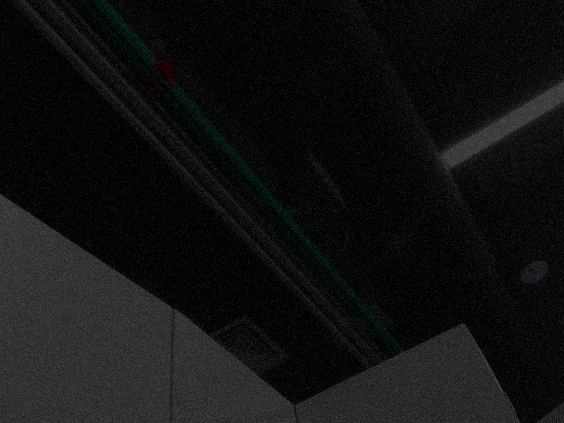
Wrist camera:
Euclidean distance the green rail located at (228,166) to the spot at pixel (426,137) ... 1.01 m
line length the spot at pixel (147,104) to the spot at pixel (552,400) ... 3.98 m
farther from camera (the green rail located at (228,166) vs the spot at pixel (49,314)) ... the green rail located at (228,166)
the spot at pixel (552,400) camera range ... 4.31 m
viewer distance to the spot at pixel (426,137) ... 2.65 m
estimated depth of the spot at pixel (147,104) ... 2.09 m
